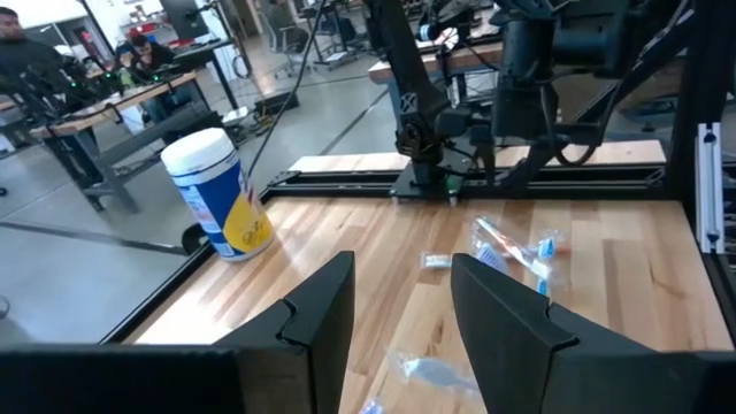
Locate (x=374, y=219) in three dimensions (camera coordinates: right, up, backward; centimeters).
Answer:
(0.7, -1.6, -67.7)

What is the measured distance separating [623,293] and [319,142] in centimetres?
322.6

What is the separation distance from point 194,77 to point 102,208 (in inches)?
62.54

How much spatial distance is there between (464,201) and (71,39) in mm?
5035

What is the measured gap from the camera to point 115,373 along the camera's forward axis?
35 millimetres

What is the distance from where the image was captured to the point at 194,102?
382.0cm

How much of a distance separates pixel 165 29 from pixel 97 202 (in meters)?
2.065

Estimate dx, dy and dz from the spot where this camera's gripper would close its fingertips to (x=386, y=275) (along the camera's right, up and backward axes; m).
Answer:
(0.014, -0.076, -0.435)

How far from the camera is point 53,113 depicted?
3.210m

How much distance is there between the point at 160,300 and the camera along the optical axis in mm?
623

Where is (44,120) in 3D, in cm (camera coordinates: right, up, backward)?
(-284.2, 78.2, -320.6)

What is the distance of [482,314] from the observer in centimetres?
8.4

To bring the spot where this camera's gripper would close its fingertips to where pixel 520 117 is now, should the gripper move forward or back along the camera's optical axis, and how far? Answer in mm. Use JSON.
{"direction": "forward", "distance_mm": 319}

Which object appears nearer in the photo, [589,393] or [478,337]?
[589,393]

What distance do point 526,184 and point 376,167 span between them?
1.085 feet

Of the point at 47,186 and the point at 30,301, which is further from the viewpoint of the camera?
the point at 47,186

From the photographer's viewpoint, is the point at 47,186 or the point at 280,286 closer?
the point at 280,286

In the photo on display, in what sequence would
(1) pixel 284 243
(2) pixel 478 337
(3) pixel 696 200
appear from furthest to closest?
(1) pixel 284 243 > (3) pixel 696 200 > (2) pixel 478 337

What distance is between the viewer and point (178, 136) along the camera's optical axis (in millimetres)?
3634

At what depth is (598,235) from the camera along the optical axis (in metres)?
0.499

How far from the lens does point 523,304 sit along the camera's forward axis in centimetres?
7.3

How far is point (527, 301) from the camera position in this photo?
0.073 m

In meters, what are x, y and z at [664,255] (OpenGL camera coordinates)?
(0.354, -0.055, -0.444)

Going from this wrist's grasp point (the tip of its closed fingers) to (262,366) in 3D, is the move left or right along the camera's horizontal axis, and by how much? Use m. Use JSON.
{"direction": "left", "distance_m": 0.022}

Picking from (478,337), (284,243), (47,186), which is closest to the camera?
(478,337)

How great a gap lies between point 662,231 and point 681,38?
230 mm

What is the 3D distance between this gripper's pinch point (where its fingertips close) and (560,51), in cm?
37.9
